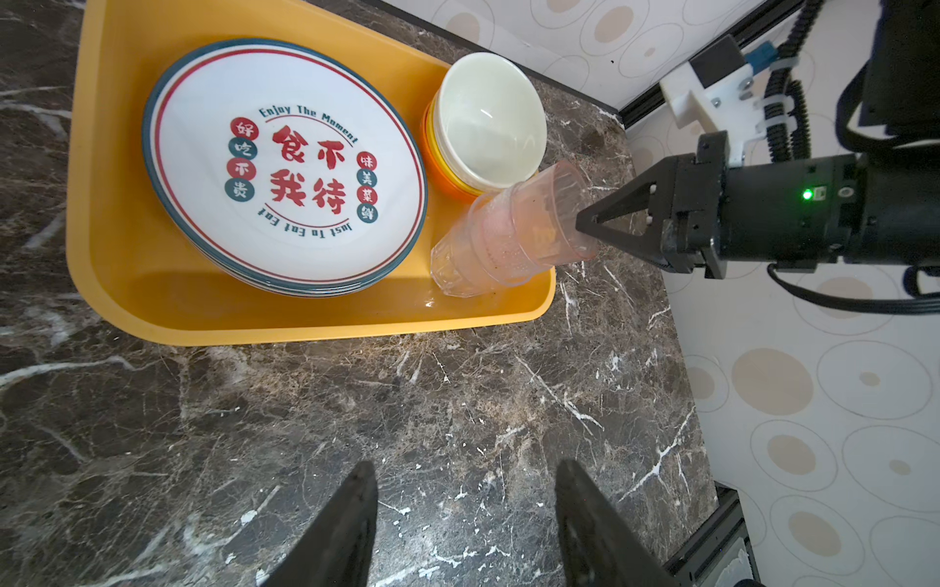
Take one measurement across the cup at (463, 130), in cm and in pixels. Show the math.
Real span ~ 12.6 cm
Edge pixels: (420, 147), (540, 101)
Span in the image = sqrt((540 - 420)**2 + (147 - 101)**2) = 129 px
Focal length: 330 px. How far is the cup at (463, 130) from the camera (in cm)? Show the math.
Depth = focal length * real span / span in the image = 330 * 12.6 / 129 = 32.2 cm
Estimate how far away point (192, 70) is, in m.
0.23
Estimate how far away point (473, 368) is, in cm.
35.8
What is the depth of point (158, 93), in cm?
21.7
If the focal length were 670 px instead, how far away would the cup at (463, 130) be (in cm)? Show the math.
Depth = focal length * real span / span in the image = 670 * 12.6 / 129 = 65.4 cm
